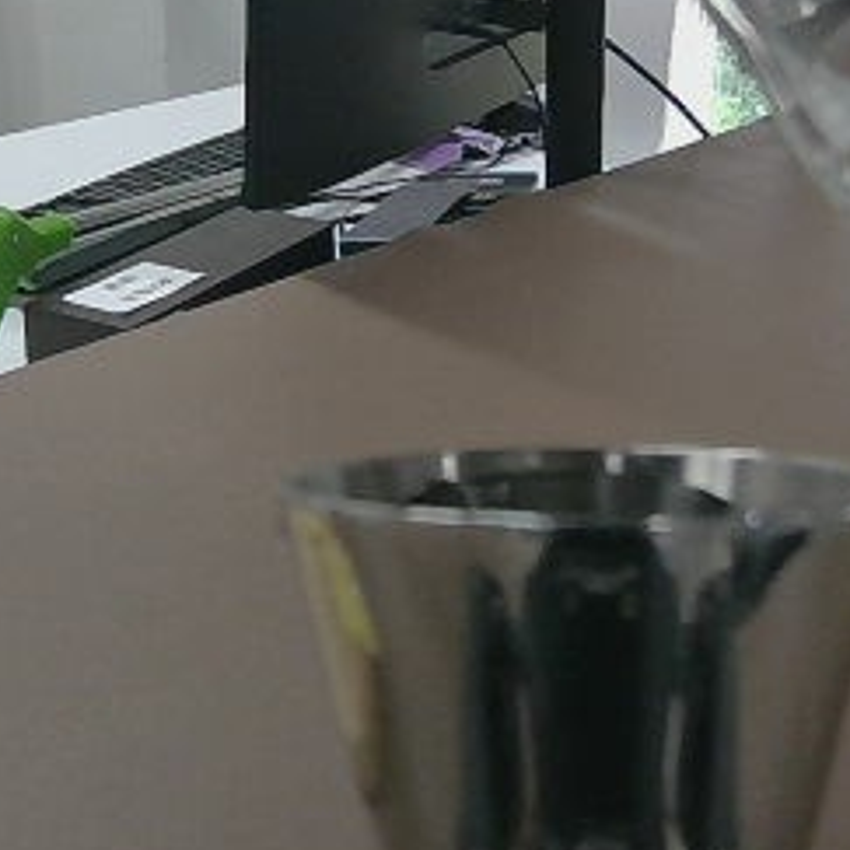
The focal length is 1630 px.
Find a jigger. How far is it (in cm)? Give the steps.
Location: (589, 732)
Edges: (348, 745), (837, 745)
Size in the image = 837 − 348 = 489 px
Real size ≈ 4.3 cm
Distance = focal length × real size / size in the image = 1630 × 4.3 / 489 = 14.3 cm
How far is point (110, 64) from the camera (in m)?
2.520
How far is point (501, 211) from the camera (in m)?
1.054
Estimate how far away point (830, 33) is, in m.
0.115
